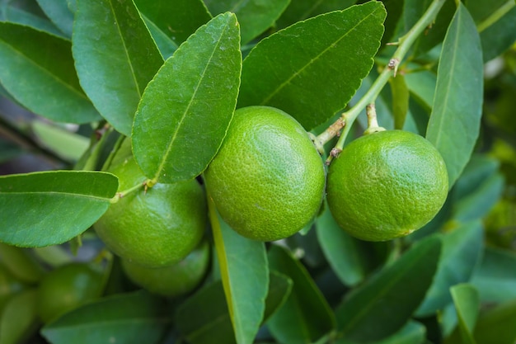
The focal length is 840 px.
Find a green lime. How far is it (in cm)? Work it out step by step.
Location: (265, 176)
Endpoints: (260, 106), (272, 240)
Size in the image = √((272 − 260)² + (240 − 106)²) = 135 px
True size ≈ 5.0 cm
Distance = focal length × true size ÷ size in the image = 840 × 5.0 ÷ 135 = 31.1 cm
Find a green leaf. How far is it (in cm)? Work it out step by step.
Location: (457, 94)
Endpoints: (451, 186), (464, 7)
Size in the image = √((464 − 451)² + (186 − 7)²) = 179 px
True size ≈ 7.6 cm
Distance = focal length × true size ÷ size in the image = 840 × 7.6 ÷ 179 = 35.7 cm
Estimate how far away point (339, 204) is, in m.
0.321
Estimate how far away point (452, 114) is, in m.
0.353
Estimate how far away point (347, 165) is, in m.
0.321
